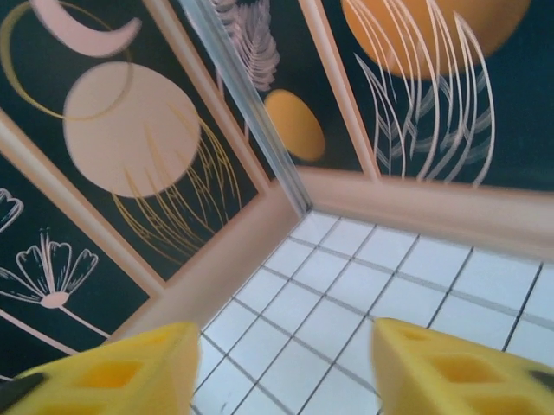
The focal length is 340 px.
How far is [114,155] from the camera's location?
0.642 meters

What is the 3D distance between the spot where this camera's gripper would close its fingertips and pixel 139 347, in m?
0.038

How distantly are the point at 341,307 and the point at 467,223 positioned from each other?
0.275m

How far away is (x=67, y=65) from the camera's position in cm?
57.1

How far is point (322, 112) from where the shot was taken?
0.677m

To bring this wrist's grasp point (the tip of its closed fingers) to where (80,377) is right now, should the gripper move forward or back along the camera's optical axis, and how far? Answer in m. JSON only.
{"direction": "back", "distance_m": 0.029}

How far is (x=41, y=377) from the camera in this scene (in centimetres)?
6.3

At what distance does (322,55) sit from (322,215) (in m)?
0.399

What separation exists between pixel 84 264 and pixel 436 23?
2.265 feet

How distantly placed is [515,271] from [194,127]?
0.649 metres

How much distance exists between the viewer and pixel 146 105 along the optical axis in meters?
0.664

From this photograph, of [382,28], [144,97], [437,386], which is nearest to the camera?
[437,386]

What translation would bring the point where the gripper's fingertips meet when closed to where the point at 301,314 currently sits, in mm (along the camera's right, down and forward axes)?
(46, 165, 567)

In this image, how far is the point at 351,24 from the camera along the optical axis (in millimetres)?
502

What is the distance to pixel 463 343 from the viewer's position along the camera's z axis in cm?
7.3

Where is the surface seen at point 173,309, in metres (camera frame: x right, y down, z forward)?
(-0.232, 0.223, 0.768)

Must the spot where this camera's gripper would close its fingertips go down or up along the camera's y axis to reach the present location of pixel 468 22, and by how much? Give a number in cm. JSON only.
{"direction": "up", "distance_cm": 25.7}

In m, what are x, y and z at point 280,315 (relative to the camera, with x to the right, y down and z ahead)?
(0.008, 0.207, 0.680)

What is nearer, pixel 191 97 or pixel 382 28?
pixel 382 28

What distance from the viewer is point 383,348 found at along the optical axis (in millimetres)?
82

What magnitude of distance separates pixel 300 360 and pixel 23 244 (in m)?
0.512

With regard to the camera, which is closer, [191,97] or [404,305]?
[404,305]

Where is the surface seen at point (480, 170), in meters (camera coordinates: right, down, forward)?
(0.316, -0.063, 0.525)

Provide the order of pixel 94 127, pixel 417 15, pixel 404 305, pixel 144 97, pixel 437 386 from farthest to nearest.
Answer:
pixel 144 97 → pixel 94 127 → pixel 404 305 → pixel 417 15 → pixel 437 386

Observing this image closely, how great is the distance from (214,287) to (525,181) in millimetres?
649

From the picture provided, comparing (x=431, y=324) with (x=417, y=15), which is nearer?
(x=417, y=15)

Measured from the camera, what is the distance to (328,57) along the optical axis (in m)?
0.572
